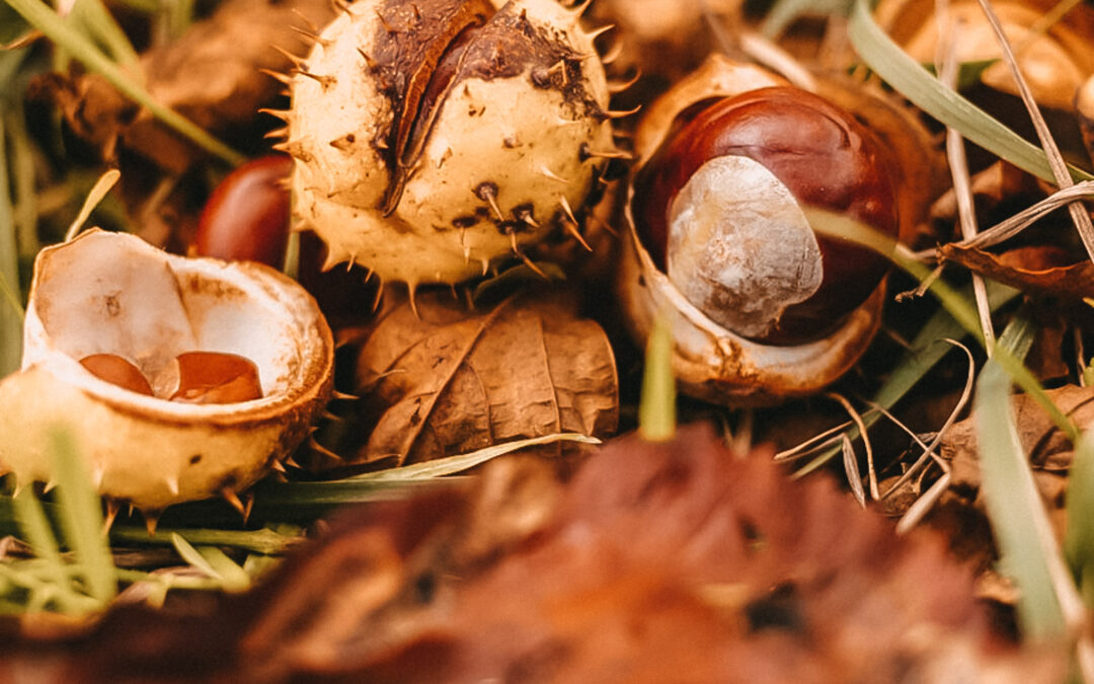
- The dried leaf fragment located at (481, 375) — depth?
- 157 mm.
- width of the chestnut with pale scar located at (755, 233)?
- 34 mm.
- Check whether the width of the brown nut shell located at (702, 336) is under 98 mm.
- Yes.
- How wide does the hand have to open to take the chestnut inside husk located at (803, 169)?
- 30 mm.
